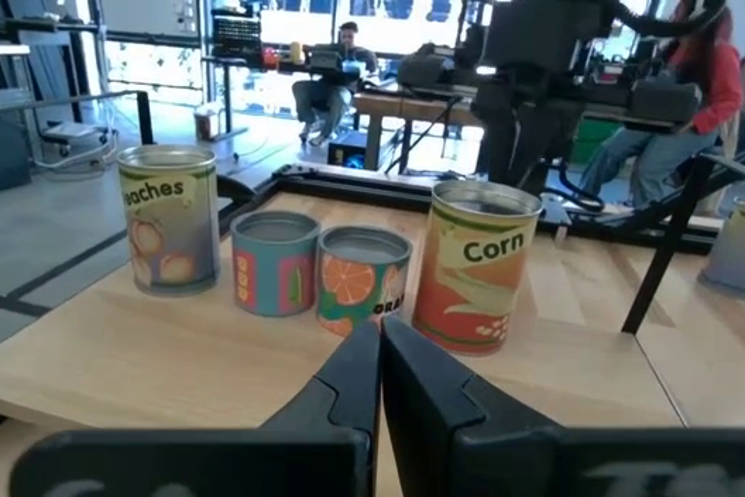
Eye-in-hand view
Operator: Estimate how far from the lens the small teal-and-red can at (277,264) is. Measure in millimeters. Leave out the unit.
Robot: 306
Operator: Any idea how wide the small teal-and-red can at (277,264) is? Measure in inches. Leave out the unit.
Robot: 2.2
